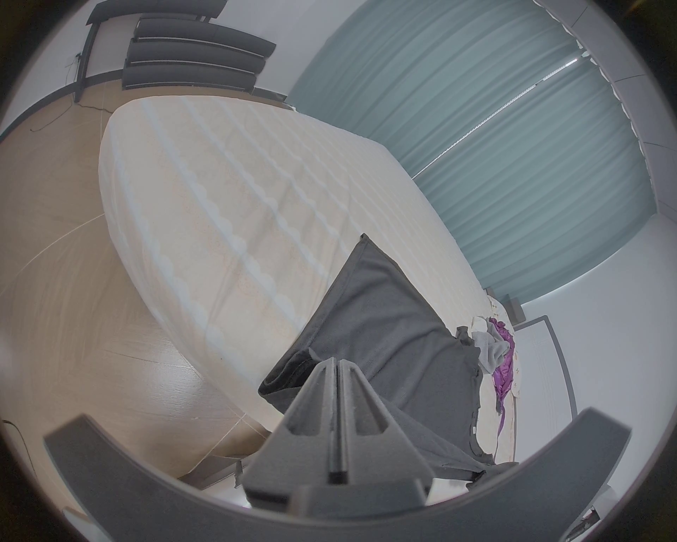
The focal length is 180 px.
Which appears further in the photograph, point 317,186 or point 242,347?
point 317,186

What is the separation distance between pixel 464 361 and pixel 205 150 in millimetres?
737

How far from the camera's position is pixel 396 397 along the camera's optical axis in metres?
0.23

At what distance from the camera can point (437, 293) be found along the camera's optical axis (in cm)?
49.4

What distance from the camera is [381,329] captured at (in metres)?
0.27

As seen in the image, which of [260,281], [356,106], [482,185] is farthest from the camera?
[356,106]

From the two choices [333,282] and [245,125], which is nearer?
[333,282]

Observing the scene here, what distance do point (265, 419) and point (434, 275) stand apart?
0.57 m

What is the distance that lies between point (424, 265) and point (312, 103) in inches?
83.22

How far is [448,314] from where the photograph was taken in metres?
0.49

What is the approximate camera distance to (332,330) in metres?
0.22

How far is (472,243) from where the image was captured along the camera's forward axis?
1443 mm

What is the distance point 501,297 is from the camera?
1.52 m

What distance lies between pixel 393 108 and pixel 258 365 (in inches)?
75.78

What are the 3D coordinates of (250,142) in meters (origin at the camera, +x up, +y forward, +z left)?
(0.231, 0.272, 0.157)

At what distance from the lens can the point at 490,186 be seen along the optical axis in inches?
45.00

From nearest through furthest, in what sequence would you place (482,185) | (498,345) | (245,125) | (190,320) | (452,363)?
(190,320) → (245,125) → (452,363) → (498,345) → (482,185)

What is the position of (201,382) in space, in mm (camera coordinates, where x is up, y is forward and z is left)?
(-310, 387, 375)

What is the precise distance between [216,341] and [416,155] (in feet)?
5.85

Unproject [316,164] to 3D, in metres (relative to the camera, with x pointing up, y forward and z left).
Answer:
(0.243, 0.383, 0.046)

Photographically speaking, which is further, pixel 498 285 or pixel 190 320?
pixel 498 285

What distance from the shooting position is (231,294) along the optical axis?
0.17 meters

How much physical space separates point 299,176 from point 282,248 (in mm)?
174
